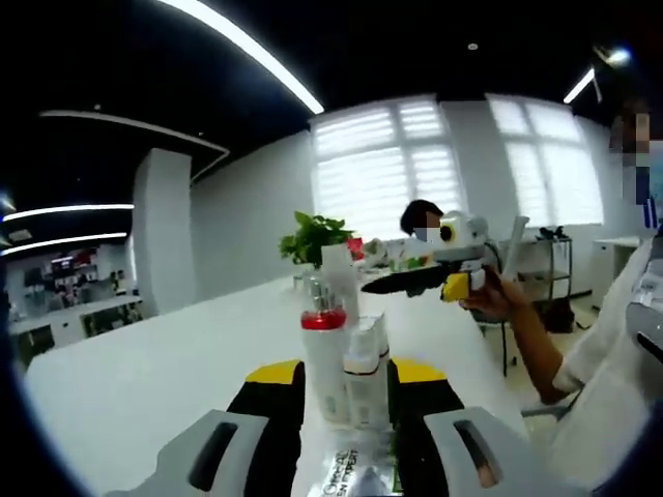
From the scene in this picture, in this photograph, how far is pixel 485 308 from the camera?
0.268 meters

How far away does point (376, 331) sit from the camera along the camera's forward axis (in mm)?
178

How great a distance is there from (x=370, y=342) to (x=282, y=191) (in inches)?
111.41

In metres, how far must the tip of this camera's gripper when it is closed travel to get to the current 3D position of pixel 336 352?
0.069

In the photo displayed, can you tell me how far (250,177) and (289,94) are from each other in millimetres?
1327

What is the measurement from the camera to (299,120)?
100.56 inches

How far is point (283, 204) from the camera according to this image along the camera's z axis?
8.869ft

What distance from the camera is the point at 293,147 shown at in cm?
260.5

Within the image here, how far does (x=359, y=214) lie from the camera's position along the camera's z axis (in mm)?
2477

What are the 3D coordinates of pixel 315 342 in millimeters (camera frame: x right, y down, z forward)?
(-24, 71, 184)

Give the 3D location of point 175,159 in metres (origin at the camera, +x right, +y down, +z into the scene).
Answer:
(-2.258, -1.378, 2.095)

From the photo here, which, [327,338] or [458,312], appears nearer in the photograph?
[327,338]

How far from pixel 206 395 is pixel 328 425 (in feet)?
0.644

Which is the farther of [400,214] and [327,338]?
[400,214]

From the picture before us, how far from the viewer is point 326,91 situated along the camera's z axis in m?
2.159

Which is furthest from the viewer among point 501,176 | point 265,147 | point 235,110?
point 265,147

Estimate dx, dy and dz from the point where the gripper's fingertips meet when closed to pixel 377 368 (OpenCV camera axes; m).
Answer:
(0.033, 0.040, 0.046)

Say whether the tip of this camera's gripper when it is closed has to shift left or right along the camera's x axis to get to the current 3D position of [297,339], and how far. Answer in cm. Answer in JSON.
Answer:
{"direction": "left", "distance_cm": 9.5}

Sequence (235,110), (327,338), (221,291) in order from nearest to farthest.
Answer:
(327,338), (235,110), (221,291)

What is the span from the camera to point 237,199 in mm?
2930

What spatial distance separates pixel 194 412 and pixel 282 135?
10.564ft

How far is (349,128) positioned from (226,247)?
247.3 cm

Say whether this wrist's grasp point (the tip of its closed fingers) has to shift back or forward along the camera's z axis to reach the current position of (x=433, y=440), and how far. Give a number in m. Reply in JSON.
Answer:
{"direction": "back", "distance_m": 0.077}

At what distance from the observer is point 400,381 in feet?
0.269

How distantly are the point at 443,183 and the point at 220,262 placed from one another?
132.12 inches

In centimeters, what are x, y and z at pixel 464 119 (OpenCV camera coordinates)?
(145.9, -169.6, 191.5)
